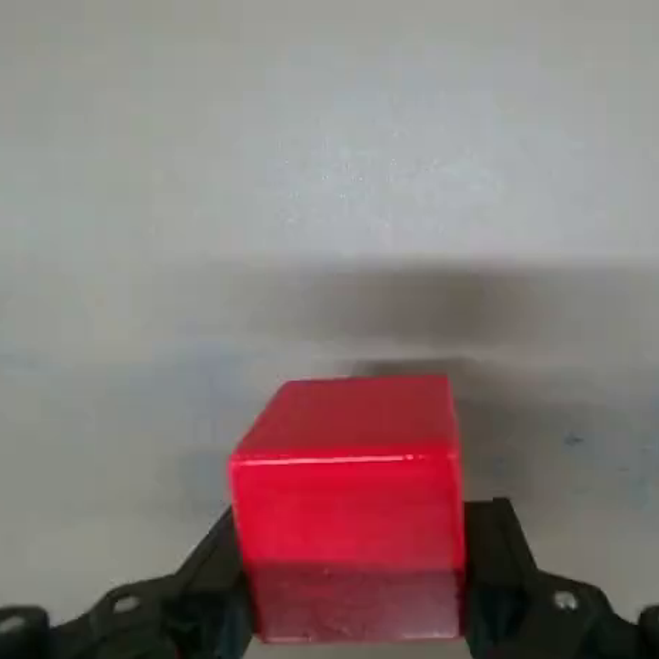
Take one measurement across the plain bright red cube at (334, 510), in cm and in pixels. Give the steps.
Actual span ≈ 4.6 cm
Endpoints: (235, 515), (462, 505)
Span in the image = sqrt((462 - 235)^2 + (515 - 505)^2) = 227 px
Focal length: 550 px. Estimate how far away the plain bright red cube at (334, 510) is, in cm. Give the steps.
Distance from the camera = focal length * actual span / span in the image = 550 * 4.6 / 227 = 11.1 cm
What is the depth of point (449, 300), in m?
0.22
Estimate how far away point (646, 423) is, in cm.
22.1
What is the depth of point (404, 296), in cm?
21.8
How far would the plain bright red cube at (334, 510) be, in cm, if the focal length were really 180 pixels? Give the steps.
Distance from the camera = focal length * actual span / span in the image = 180 * 4.6 / 227 = 3.6 cm
